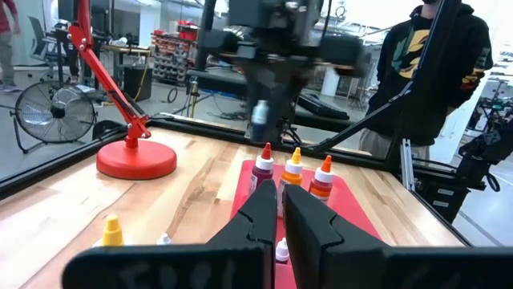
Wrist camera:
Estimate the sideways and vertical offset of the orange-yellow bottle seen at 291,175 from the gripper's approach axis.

Right: 4.2 cm, down: 13.1 cm

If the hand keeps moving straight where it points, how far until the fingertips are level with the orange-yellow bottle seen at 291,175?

28.4 cm

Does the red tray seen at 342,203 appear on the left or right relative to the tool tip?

Right

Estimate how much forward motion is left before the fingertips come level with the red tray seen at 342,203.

31.9 cm

